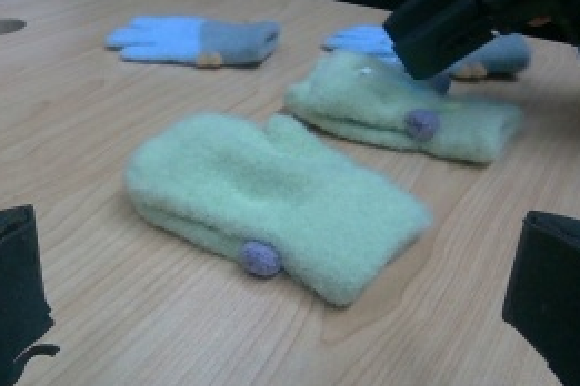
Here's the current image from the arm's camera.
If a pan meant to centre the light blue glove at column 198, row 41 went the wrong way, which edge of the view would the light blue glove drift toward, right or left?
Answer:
left
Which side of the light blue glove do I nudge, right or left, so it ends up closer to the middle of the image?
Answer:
left
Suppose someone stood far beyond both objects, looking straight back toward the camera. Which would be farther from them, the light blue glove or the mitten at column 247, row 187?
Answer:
the mitten
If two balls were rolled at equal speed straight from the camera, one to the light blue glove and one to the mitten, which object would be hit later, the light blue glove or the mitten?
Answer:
the light blue glove
